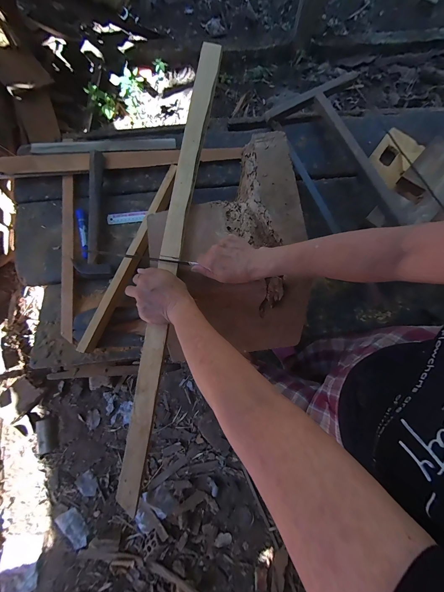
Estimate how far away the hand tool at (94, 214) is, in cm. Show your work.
Opposite edges: (91, 151), (102, 278)
Real size parallel to the image plane ≈ 33.0 cm
Apparent size = √((102 − 91)² + (278 − 151)²) = 127 px
Focal length ≈ 230 px
Depth = focal length × real size / apparent size = 230 × 33.0 / 127 = 59.8 cm
